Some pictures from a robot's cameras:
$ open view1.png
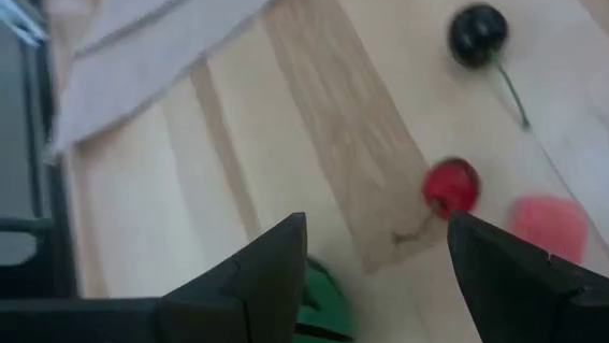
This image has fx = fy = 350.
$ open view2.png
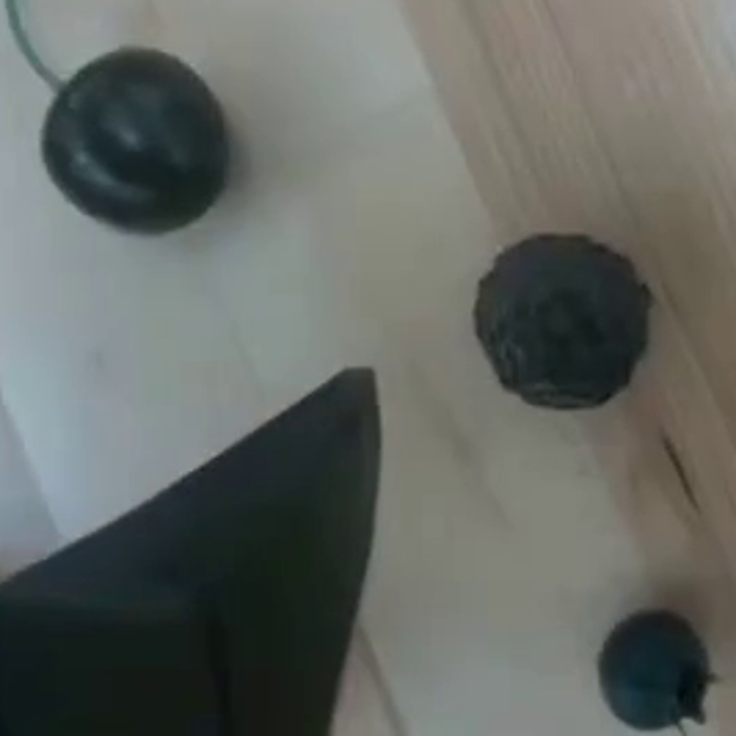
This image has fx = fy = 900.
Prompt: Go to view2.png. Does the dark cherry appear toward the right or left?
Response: left

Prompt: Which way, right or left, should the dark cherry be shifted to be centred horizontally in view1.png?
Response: left

